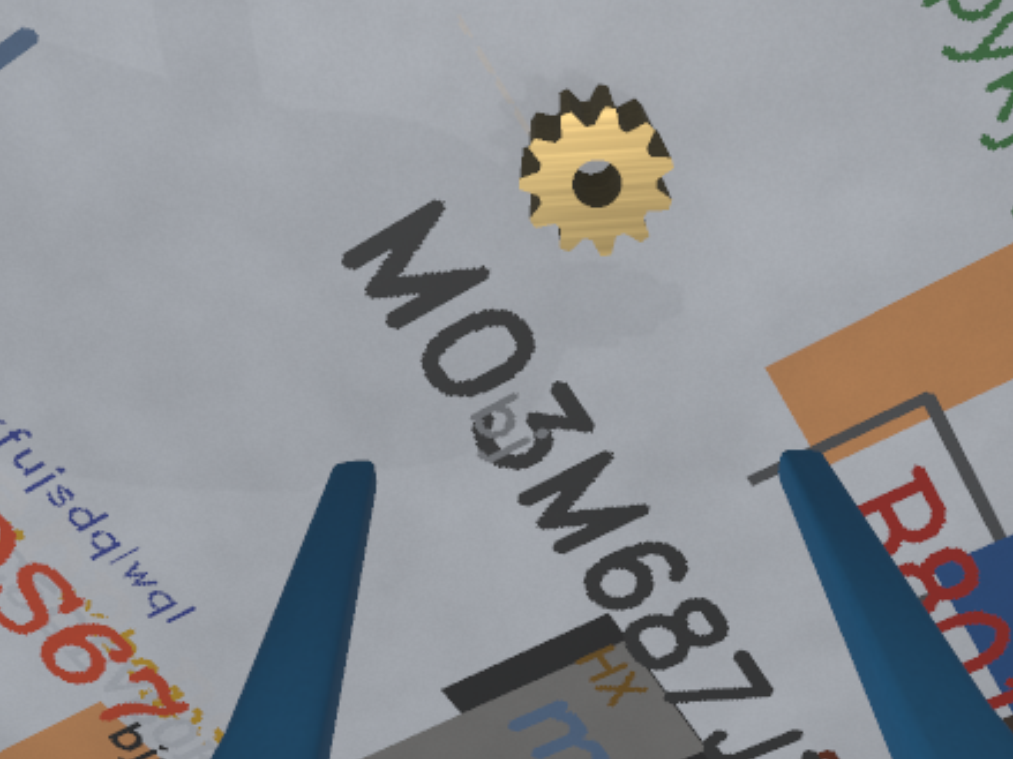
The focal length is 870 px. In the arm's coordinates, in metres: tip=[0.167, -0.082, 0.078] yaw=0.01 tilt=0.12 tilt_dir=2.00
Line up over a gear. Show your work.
Gear: at (601, 190)
Where the gripper would land: (570, 322)
Error right in the image ≈ 0.005 m
Error up in the image ≈ 0.031 m
Image right, in the arm's axes = (cos(yaw), sin(yaw)) = (cos(0.01), sin(0.01)) = (1.000, 0.010)
Image up, in the arm's axes = (-sin(yaw), cos(yaw)) = (-0.010, 1.000)
Move = error right × image right + error up × image up = 0.005 × (1.000, 0.010) + 0.031 × (-0.010, 1.000) = (0.005, 0.031) m
Target = tip + move = (0.167, -0.082) + (0.005, 0.031) = (0.172, -0.051) m
Length of the move = √(0.005² + 0.031²) = 0.031 m
Lined up already (within 0.02 m)? 0.031 ≥ 0.02, so no
